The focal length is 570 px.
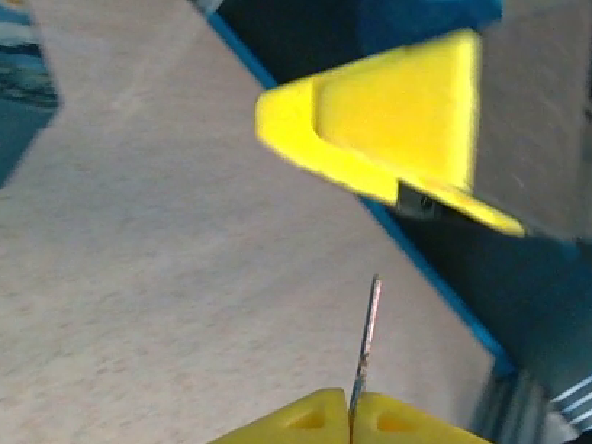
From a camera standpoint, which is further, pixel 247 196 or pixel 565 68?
pixel 247 196

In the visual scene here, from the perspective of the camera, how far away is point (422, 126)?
0.124 m

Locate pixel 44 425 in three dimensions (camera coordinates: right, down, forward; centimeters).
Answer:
(-12.5, 10.2, 29.3)

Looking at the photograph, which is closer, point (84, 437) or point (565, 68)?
point (565, 68)

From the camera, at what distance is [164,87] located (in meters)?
0.612

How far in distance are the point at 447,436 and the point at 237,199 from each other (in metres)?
0.494

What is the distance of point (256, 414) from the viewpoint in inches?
15.30

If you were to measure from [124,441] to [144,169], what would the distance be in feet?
0.801

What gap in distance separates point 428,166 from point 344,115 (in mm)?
23

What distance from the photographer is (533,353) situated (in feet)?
2.445

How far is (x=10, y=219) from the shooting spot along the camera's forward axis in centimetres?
36.5

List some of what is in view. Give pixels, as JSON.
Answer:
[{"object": "key", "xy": [369, 330]}]

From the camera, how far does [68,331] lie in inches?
13.31

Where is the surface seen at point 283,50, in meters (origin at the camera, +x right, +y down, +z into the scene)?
(-0.018, -0.263, 0.865)

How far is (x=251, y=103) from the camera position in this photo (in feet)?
2.435

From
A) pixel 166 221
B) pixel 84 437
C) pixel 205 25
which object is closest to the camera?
pixel 84 437

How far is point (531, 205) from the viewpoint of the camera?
12.8 cm

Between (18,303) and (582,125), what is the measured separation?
0.307 metres
